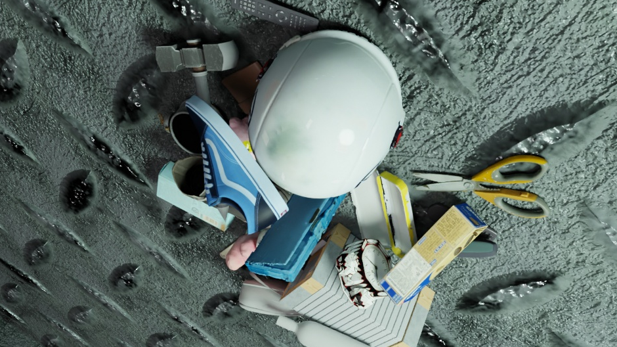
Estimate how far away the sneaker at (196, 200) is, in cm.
114.2
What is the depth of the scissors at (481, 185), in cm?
96.6
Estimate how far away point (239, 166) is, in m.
0.901
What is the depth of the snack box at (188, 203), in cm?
127.4
